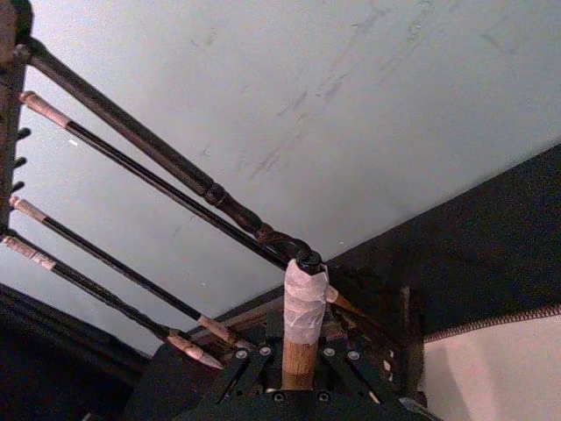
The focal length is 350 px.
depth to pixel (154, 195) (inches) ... 19.3
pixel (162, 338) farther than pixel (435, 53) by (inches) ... 4.2
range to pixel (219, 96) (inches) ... 13.8
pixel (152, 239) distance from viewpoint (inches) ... 22.5
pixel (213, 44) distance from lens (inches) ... 12.4
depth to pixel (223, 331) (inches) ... 12.7
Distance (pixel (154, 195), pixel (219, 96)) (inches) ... 8.1
